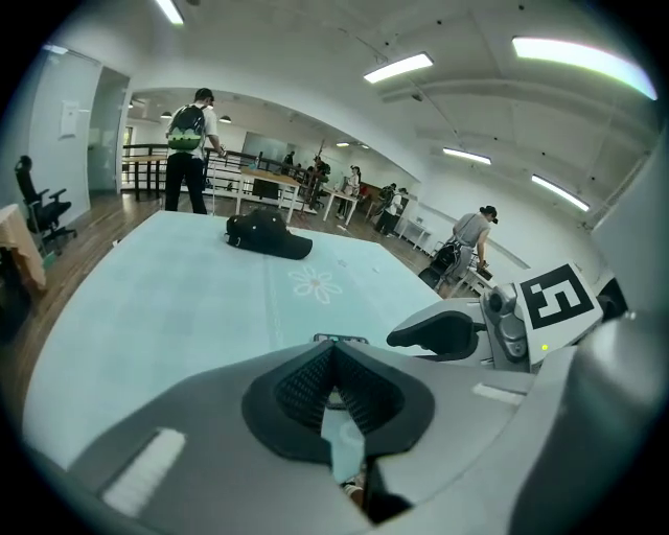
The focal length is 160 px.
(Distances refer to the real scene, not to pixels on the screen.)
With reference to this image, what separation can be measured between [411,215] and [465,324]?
5965 millimetres

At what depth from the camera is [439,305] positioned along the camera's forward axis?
0.526ft

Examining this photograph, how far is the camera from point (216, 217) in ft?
1.743

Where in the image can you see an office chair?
(37, 208)

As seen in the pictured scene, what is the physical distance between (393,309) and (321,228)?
2.902m

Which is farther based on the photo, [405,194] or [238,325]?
[405,194]

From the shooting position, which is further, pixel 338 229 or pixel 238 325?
pixel 338 229

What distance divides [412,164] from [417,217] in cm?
178.9

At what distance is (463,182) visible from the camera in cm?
365.0

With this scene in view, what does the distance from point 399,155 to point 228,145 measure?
252.71 inches

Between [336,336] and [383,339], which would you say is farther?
[383,339]

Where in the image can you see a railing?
(210,154)

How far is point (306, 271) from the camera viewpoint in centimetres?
45.9

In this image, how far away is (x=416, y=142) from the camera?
3.662m

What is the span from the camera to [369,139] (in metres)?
3.267

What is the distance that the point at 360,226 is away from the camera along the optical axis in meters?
4.571

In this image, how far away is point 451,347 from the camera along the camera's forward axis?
0.473 ft

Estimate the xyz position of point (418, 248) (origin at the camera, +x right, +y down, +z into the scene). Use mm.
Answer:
(2963, -561, 5052)

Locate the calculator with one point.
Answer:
(340, 339)

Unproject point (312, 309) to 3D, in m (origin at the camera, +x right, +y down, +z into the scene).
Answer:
(-0.047, 0.102, 0.343)
